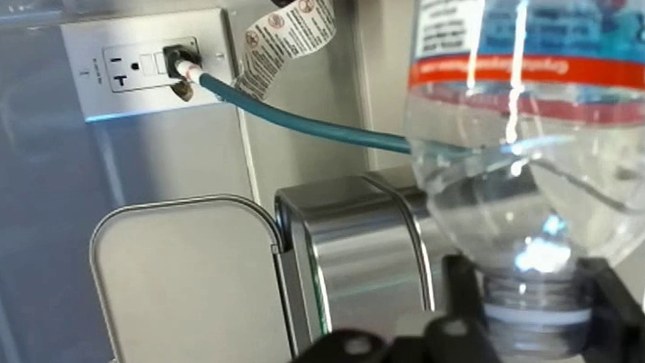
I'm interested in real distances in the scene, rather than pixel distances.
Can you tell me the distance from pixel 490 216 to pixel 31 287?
18.57 inches

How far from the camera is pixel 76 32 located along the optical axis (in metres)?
0.496

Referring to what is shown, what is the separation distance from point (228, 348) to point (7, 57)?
26.1cm

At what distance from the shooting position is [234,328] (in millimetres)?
392

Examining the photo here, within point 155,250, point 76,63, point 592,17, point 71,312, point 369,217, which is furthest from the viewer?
point 71,312

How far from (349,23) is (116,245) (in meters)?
0.259

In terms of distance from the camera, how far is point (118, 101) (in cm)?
51.1

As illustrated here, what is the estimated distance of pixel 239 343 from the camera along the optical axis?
15.49 inches

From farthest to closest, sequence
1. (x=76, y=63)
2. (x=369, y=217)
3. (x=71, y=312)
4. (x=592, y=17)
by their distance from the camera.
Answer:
(x=71, y=312) → (x=76, y=63) → (x=369, y=217) → (x=592, y=17)

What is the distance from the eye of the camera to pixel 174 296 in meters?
0.391

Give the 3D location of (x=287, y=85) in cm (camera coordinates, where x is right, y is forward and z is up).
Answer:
(-2.7, 54.1, 7.5)

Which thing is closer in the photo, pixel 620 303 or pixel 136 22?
pixel 620 303

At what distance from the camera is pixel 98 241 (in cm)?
38.9

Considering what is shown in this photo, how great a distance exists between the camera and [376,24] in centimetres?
53.5

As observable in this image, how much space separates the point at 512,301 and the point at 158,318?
291 mm

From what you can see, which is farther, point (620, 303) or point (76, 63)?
point (76, 63)

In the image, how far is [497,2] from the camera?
13.3 cm

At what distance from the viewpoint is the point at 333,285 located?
0.284 m

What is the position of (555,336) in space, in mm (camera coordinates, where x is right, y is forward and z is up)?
(51, 141, -34)

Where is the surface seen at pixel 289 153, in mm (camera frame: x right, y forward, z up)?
(-26, 555, 22)

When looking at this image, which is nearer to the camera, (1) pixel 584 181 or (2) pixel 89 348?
(1) pixel 584 181

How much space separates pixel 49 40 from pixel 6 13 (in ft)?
0.097

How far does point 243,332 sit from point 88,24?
0.824ft
